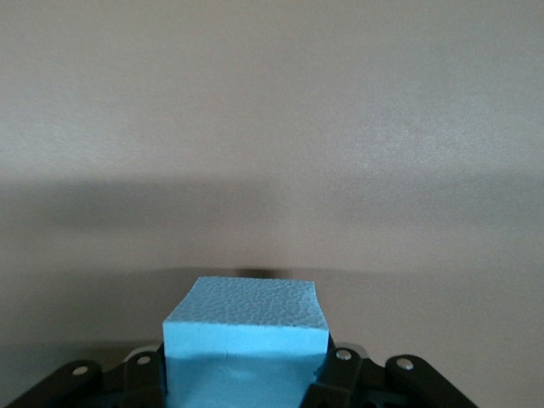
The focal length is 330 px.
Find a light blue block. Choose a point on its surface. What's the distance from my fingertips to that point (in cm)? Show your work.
Where the fingertips would meet: at (252, 325), depth: about 16.4 cm
Light blue block: at (246, 339), depth: about 11.0 cm
Ahead = object depth - fingertip depth = 11.0 - 16.4 = -5.4 cm
Right of the fingertips: about 0.2 cm
Down from the fingertips: about -1.5 cm
Straight-line distance = sqrt(ahead^2 + right^2 + down^2) = sqrt((-5.4)^2 + 0.2^2 + (-1.5)^2) = 5.6 cm
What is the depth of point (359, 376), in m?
0.105
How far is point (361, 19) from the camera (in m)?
0.185
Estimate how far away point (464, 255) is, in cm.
19.9
